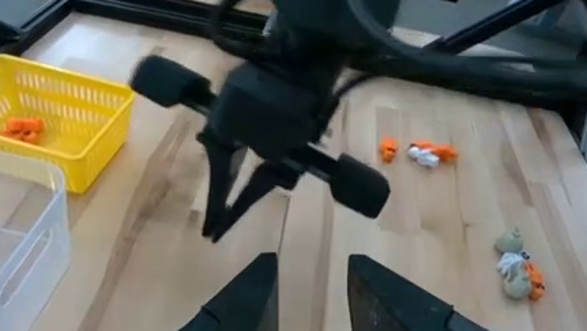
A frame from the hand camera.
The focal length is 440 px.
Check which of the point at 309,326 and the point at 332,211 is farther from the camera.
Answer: the point at 332,211
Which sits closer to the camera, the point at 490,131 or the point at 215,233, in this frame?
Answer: the point at 215,233
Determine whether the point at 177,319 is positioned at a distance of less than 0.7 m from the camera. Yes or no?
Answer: yes
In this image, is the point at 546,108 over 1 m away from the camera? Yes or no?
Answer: no
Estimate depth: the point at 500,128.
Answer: 0.596 m
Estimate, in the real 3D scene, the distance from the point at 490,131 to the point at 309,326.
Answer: 0.392 m
